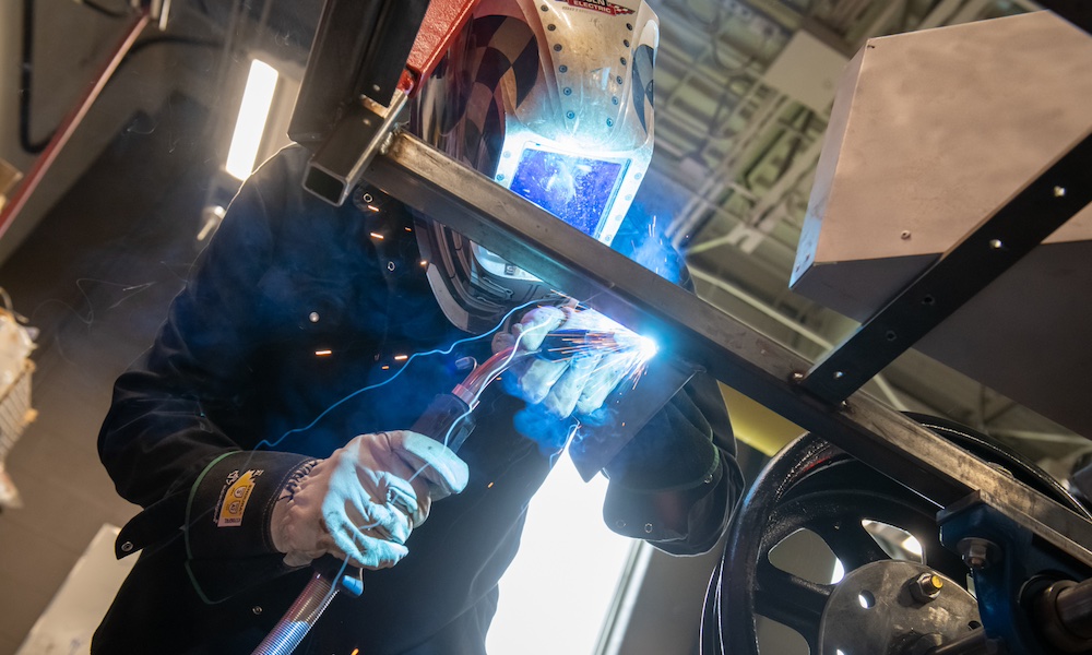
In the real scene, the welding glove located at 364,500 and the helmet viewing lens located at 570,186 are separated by 42 centimetres, point to point.
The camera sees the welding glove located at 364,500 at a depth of 80 centimetres.
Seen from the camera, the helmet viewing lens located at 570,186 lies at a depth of 105 centimetres.
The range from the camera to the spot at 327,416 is 96 centimetres.
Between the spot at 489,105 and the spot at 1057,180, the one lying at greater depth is the spot at 489,105.
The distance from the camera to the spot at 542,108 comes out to 96 centimetres.
